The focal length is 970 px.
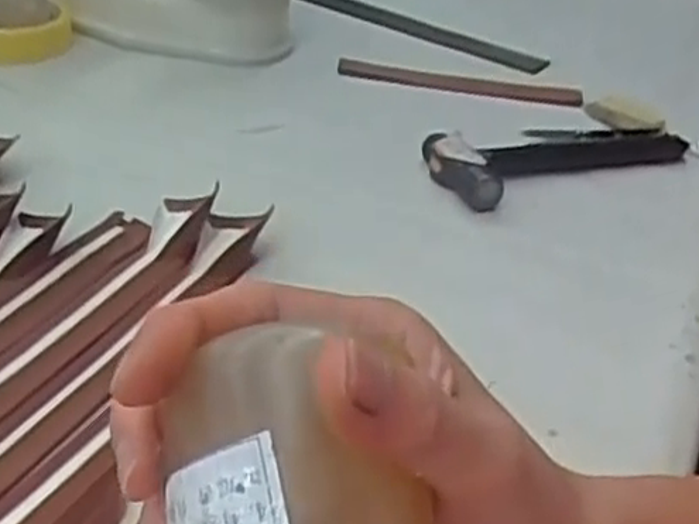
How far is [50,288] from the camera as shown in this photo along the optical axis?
486 mm

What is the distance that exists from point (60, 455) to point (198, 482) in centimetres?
20.5

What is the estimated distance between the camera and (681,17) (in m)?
1.14

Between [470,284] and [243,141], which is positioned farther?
[243,141]

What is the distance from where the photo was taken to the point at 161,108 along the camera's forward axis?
0.72m

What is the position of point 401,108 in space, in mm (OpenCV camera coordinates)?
(41, -120, 754)

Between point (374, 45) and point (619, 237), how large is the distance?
0.32m

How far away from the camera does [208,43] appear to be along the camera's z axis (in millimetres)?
746

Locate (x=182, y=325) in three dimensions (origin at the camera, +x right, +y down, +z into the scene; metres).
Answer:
(-0.038, 0.015, 0.221)

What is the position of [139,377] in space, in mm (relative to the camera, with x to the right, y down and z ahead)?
(-46, 25, 211)

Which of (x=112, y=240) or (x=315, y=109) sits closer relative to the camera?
(x=112, y=240)

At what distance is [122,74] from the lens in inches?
29.26

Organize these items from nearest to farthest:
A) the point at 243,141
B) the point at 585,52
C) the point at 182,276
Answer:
1. the point at 182,276
2. the point at 243,141
3. the point at 585,52

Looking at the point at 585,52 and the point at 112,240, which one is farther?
the point at 585,52

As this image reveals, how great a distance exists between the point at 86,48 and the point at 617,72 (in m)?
0.61

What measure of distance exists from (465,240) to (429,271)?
0.106 feet

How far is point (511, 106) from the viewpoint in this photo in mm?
779

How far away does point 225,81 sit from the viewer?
74.6 centimetres

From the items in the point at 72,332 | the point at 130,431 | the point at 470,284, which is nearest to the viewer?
the point at 130,431

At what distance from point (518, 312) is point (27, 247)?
0.27 m

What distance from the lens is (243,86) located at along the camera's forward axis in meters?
0.75

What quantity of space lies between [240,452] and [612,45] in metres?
0.97

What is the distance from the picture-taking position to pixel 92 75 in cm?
73.1
